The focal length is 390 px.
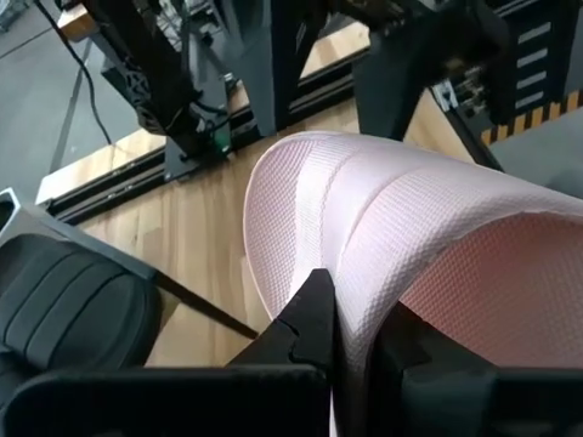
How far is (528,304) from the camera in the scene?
115mm

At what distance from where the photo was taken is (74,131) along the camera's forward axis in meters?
2.94

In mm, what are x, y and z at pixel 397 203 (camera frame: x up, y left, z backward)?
(3, -24, -87)

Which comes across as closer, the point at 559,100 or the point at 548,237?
the point at 548,237

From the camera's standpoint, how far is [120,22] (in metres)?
0.49

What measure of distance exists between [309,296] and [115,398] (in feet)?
0.18

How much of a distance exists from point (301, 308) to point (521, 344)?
8.0cm

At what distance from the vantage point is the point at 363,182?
0.340ft

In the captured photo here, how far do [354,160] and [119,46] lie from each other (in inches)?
19.75

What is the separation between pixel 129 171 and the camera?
2.350 feet

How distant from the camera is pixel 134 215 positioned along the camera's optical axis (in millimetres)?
673

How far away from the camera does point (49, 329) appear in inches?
11.96

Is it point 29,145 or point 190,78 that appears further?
point 29,145

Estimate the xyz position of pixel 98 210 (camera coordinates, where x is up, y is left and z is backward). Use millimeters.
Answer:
(14, 342, -712)

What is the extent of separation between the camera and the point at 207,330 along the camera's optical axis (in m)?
0.49

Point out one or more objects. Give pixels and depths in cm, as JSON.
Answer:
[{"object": "textured pink strap", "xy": [405, 254], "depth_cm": 7.4}]

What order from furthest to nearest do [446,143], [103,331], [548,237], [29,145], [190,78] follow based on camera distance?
[29,145]
[190,78]
[446,143]
[103,331]
[548,237]

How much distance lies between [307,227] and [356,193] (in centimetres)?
3.4
